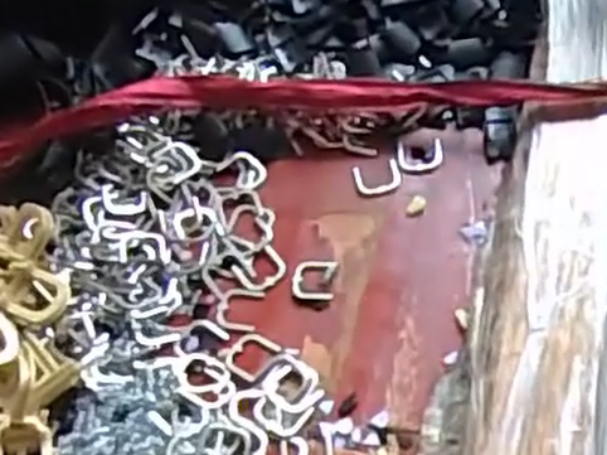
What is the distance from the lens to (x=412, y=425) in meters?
0.331

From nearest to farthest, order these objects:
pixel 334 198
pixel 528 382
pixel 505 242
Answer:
pixel 528 382
pixel 505 242
pixel 334 198

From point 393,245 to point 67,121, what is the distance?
146mm

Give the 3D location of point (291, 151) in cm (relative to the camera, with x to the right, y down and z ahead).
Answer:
(-0.5, -3.3, 41.7)

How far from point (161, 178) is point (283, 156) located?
0.054 metres

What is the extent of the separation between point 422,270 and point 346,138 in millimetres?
76

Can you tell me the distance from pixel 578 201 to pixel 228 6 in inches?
7.56

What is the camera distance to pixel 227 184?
0.408 m

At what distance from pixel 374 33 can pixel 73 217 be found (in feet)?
0.528

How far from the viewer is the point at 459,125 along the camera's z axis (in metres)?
0.412

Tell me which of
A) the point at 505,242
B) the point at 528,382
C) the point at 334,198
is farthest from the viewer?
the point at 334,198

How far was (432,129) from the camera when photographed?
0.414 m

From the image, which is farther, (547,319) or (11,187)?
(11,187)

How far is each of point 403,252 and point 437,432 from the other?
0.081m

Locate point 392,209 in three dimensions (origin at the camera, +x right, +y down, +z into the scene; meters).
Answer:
(0.037, -0.007, 0.390)

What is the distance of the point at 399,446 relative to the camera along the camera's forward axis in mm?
329

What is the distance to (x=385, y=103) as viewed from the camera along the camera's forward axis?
40.8 cm

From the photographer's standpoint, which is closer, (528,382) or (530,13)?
(528,382)

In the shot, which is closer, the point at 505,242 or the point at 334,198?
the point at 505,242

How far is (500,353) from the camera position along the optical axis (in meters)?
0.329

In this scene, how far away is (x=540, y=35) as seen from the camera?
1.385ft

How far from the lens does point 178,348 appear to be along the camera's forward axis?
361 millimetres

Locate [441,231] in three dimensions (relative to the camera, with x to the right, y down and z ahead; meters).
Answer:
(0.056, 0.002, 0.380)
